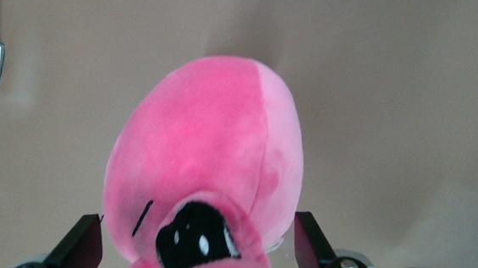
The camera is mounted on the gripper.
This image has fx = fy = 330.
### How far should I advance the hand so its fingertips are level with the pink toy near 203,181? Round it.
0.02 meters in the pointing direction.

